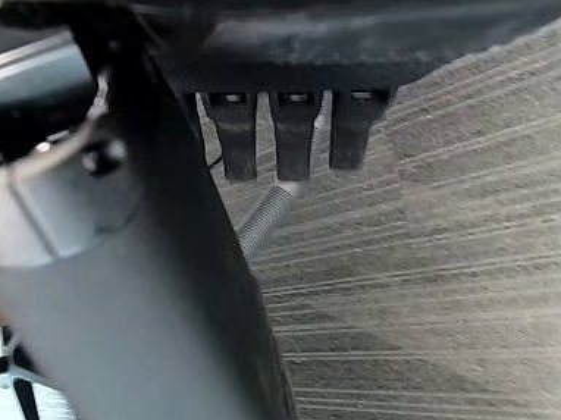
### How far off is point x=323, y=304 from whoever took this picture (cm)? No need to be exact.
around 78 centimeters

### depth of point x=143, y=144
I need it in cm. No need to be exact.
around 5 centimeters

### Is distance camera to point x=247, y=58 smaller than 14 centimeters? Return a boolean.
true

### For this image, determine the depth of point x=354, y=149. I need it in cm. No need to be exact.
around 16 centimeters

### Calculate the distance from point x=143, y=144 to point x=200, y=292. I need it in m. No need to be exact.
around 0.02 meters

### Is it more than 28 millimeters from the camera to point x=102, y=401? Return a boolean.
true

